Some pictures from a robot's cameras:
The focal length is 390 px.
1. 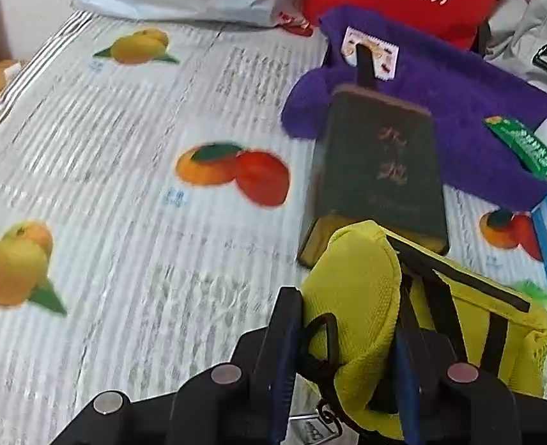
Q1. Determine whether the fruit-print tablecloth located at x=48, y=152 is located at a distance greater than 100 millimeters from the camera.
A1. Yep.

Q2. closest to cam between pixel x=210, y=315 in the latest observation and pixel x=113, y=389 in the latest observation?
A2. pixel x=113, y=389 in the latest observation

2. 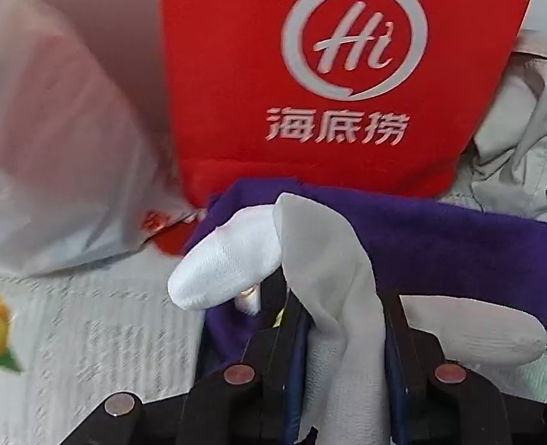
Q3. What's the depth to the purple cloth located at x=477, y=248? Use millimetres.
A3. 299

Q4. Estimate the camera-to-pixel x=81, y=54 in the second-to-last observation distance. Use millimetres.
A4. 326

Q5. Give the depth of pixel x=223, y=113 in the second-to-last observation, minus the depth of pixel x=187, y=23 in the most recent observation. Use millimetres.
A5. 118

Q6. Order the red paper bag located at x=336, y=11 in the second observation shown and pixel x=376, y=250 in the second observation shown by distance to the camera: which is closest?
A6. red paper bag located at x=336, y=11 in the second observation shown

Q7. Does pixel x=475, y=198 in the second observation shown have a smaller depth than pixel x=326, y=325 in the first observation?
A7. Nope.

